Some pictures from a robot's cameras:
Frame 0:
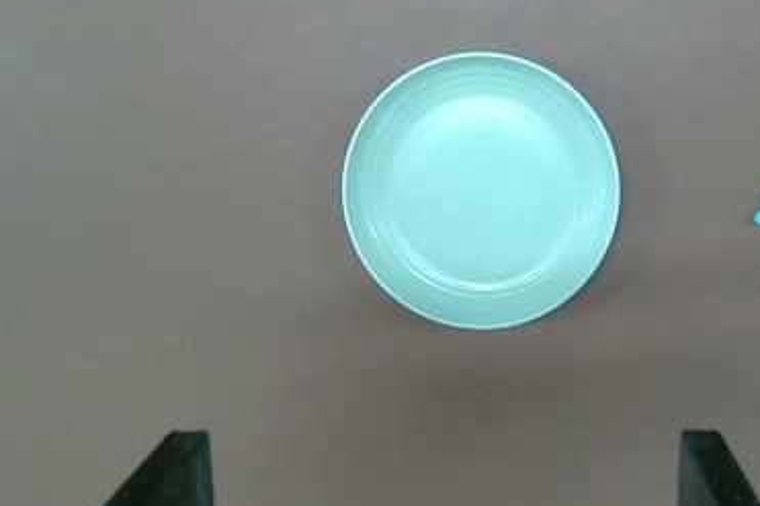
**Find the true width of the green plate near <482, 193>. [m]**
Approx. 0.197 m

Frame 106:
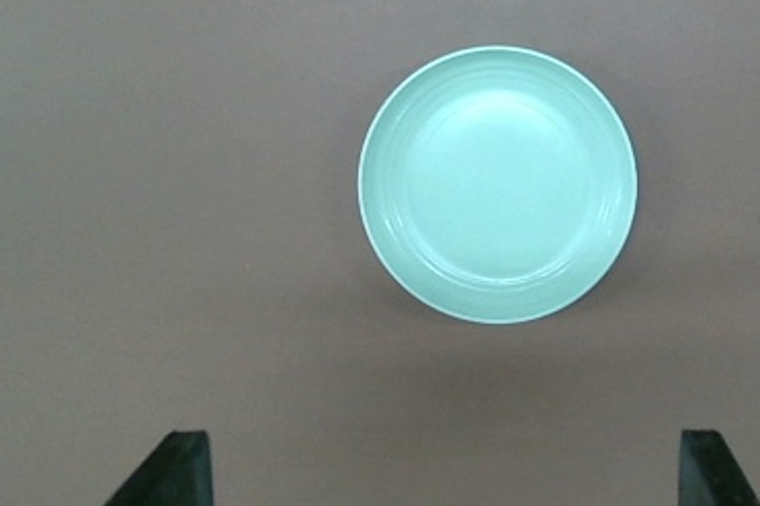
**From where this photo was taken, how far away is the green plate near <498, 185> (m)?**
Approx. 0.581 m

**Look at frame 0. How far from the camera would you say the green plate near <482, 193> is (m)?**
Approx. 0.582 m

